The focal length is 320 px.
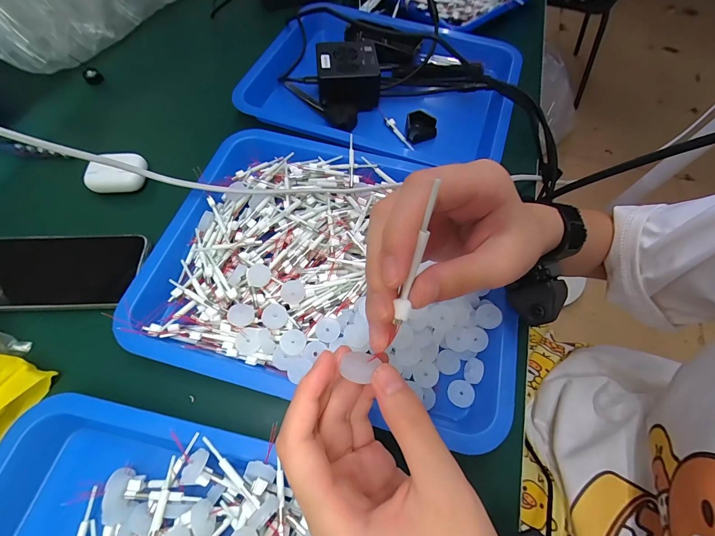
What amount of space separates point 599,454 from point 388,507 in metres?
0.35

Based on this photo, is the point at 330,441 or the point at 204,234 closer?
the point at 330,441

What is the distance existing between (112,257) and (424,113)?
0.39 metres

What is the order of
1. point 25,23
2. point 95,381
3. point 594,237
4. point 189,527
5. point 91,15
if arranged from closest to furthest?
point 189,527
point 95,381
point 594,237
point 25,23
point 91,15

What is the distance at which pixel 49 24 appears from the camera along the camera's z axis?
39.5cm

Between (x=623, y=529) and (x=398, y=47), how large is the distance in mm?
646

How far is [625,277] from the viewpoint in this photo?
307mm

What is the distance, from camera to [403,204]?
5.05 inches

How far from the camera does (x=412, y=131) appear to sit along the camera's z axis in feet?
1.35

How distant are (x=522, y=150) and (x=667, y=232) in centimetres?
19.0

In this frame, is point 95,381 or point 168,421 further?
point 95,381

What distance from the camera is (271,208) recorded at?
12.63 inches

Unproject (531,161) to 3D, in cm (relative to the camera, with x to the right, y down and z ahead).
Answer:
(22.2, -13.7, 41.2)

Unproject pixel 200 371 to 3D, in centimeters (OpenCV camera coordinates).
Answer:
(-12.3, 8.0, 24.9)

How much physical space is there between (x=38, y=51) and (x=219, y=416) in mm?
489

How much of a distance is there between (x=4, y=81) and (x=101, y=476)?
49.8 cm

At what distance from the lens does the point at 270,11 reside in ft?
1.74

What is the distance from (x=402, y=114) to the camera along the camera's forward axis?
0.42m

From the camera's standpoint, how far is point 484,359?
0.28m

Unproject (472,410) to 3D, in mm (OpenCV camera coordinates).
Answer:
(93, 116, 263)

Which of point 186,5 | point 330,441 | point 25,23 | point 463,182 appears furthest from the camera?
point 186,5

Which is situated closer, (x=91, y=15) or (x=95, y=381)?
(x=95, y=381)

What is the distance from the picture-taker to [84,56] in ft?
1.49
